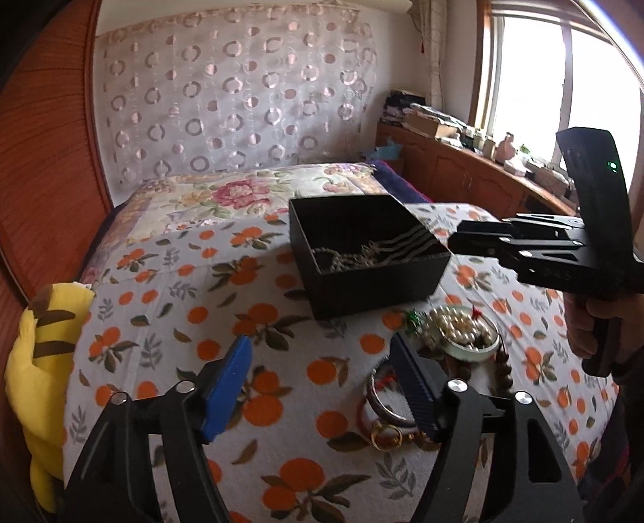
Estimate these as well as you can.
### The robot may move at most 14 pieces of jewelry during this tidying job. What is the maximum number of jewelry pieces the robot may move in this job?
The robot may move at most 14 pieces of jewelry.

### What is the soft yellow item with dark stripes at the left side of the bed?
It looks like a yellow plush toy or cushion with dark brown stripes.

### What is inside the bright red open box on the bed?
The box is black; it holds jewelry.

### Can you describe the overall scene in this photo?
A bed with patterned covers stands in a bright room, with an open box and a group of jewelry pieces lying on it. Black gripper jaws reach in from the bottom edge, and a hand holds another black gripper device on the right. A window, a wooden cabinet and a patterned curtain are in the background.

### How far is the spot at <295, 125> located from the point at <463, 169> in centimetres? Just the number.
135.1

